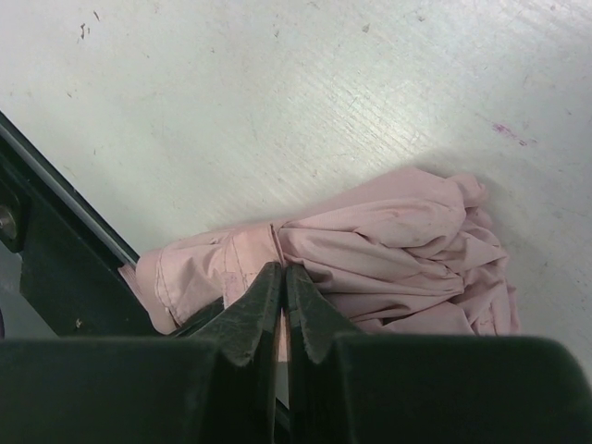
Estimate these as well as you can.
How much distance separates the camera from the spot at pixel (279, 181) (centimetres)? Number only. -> 19.2
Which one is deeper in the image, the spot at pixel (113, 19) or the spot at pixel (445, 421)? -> spot at pixel (113, 19)
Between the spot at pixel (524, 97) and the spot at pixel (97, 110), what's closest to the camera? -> spot at pixel (524, 97)
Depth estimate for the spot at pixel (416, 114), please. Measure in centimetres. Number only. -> 15.0
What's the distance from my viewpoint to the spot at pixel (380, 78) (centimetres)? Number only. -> 15.3
